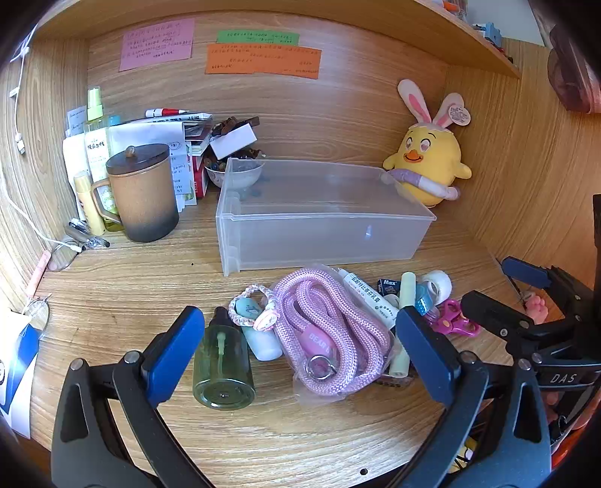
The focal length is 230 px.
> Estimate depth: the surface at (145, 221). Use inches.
approximately 9.6 in
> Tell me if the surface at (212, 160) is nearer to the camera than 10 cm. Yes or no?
no
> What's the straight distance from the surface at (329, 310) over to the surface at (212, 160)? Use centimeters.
approximately 30.6 cm
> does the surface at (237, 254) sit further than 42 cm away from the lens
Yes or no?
no
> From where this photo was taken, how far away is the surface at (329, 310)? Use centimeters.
approximately 18.9 cm
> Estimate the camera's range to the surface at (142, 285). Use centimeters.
approximately 21.2 cm
